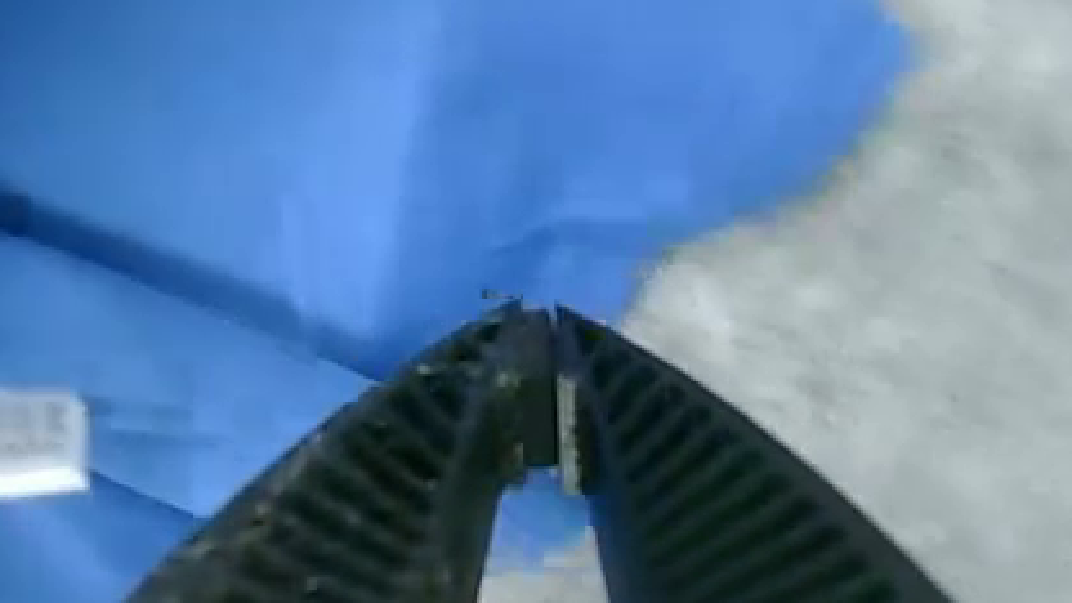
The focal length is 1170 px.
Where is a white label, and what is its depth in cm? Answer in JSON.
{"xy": [14, 439], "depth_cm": 18.8}
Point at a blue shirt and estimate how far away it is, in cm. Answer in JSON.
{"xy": [258, 14], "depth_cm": 17.6}
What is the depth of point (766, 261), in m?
0.201
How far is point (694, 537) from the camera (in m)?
0.097
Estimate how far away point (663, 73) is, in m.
0.188
